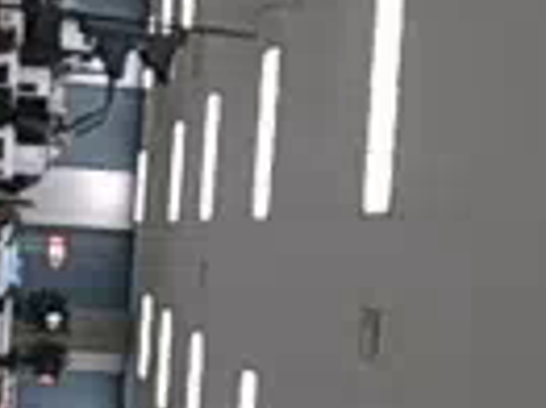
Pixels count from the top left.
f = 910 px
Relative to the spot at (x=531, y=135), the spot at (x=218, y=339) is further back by 16 feet.
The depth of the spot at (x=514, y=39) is 11 feet.
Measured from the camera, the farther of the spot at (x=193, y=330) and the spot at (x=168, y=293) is the spot at (x=168, y=293).
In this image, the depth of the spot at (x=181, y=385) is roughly 31 feet.
